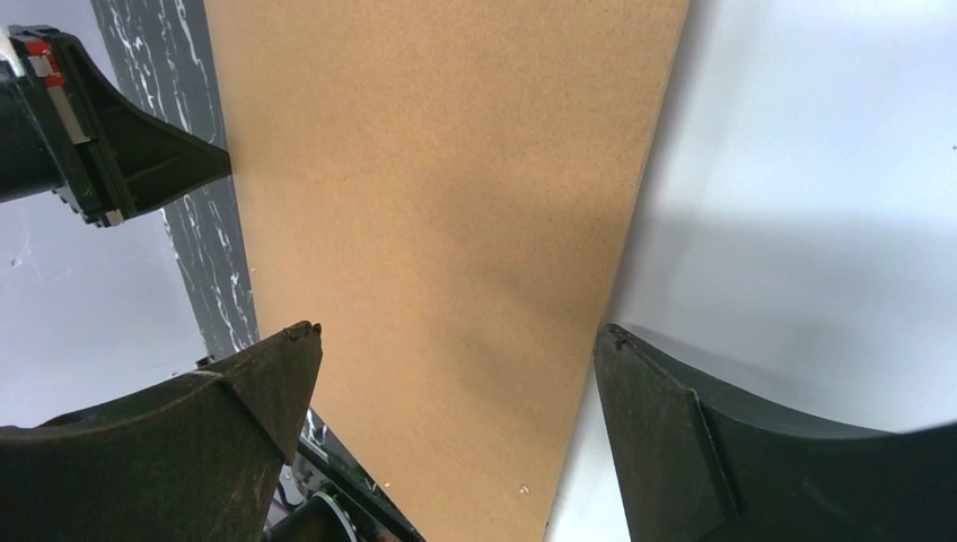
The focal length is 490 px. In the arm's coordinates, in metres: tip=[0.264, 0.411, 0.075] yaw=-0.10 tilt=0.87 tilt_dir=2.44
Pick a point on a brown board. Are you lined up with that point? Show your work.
Brown board: pixel (440, 123)
Where the gripper would land, going straight down: (550, 283)
Gap right in the image: about -0.058 m
Gap up in the image: about 0.053 m
Image right, in the arm's axes = (cos(yaw), sin(yaw)) = (cos(-0.10), sin(-0.10)) = (0.995, -0.100)
Image up, in the arm's axes = (-sin(yaw), cos(yaw)) = (0.100, 0.995)
Move = gap right * image right + gap up * image up = -0.058 * (0.995, -0.100) + 0.053 * (0.100, 0.995) = (-0.052, 0.059) m
Target = tip + move = (0.264, 0.411) + (-0.052, 0.059) = (0.212, 0.470) m
Distance to move = sqrt((-0.052)^2 + 0.059^2) = 0.079 m
Lined up (within 0.02 m)? 0.079 >= 0.02, so no
